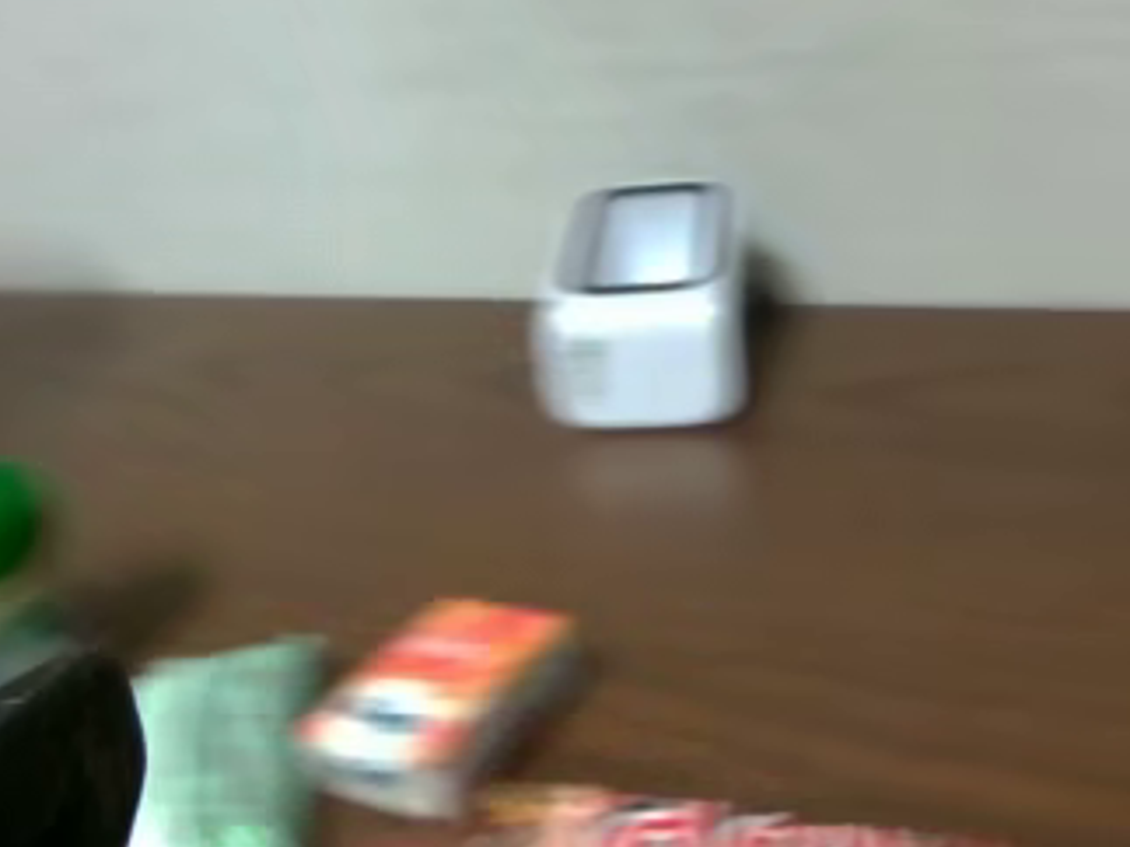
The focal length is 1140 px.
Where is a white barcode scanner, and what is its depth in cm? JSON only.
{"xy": [638, 316], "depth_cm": 51.2}
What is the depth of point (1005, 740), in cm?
33.8
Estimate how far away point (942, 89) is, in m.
0.573
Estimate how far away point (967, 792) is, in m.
0.322
